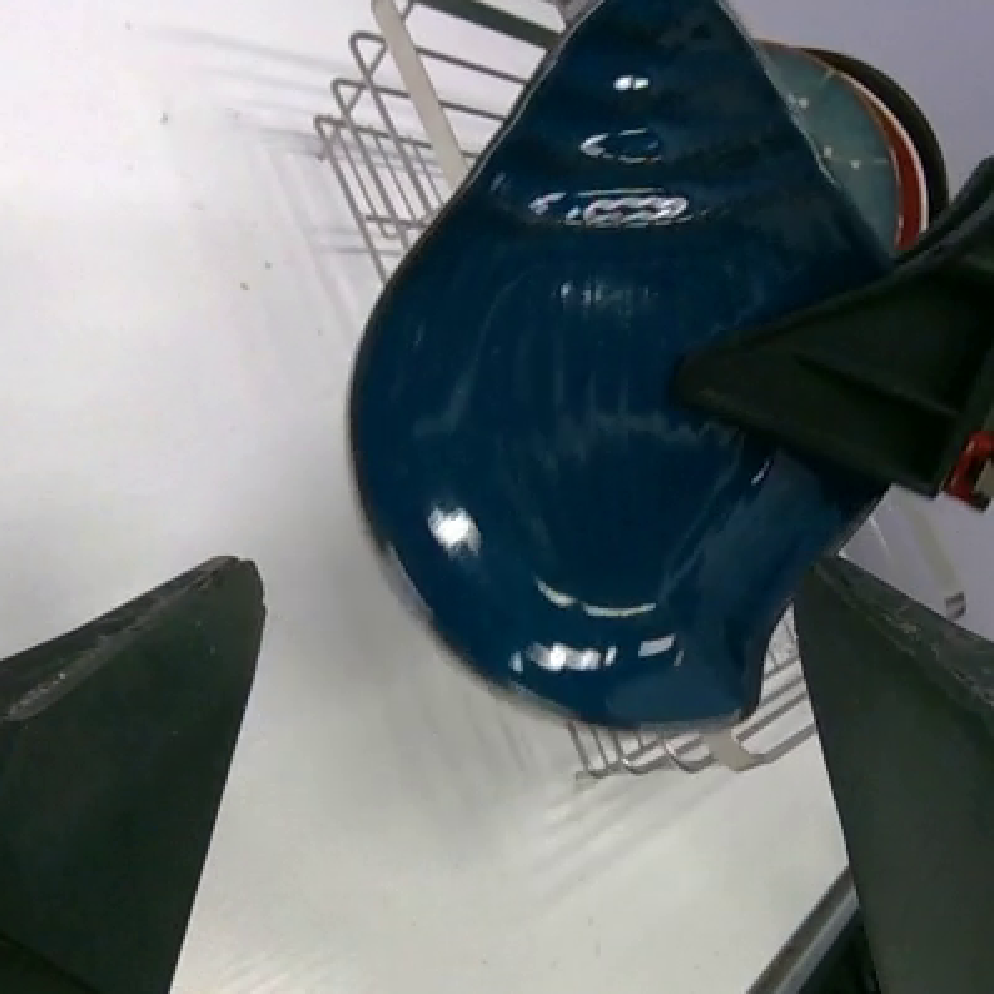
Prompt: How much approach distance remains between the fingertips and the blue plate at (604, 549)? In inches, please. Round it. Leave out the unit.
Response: 3

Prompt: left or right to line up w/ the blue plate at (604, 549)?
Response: right

